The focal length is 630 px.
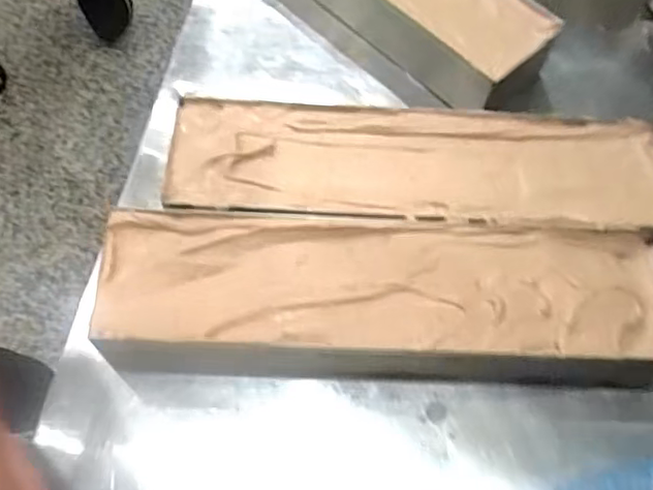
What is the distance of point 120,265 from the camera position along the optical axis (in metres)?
0.435

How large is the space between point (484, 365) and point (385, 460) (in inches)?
4.06

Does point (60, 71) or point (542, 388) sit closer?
point (542, 388)

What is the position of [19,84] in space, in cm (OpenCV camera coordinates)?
(-79.7, -41.7, 160.0)

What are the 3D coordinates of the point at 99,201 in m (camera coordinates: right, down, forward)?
(-0.532, -0.103, 1.454)

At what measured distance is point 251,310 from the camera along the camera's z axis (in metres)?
0.424

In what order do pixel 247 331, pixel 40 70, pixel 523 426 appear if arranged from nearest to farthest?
1. pixel 247 331
2. pixel 523 426
3. pixel 40 70

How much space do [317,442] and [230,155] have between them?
22.1 centimetres

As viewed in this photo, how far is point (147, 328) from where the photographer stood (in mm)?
413

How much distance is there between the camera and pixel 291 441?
45.1 centimetres

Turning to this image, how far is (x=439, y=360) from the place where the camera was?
0.475 metres

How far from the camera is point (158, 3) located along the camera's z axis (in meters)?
1.783

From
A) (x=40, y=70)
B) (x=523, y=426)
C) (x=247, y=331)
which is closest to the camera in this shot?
(x=247, y=331)

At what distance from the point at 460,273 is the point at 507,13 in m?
0.262

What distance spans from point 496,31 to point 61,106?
1.321m

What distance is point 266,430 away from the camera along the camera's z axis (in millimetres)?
451

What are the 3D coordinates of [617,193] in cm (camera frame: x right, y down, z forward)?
(23.0, -4.0, 50.4)

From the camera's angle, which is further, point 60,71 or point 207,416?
point 60,71

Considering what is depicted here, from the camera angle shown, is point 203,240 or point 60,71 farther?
point 60,71

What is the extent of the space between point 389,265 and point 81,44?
1504 mm

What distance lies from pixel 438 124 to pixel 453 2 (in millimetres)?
142

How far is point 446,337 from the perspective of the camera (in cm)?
42.2

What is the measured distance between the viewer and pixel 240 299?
0.430 meters
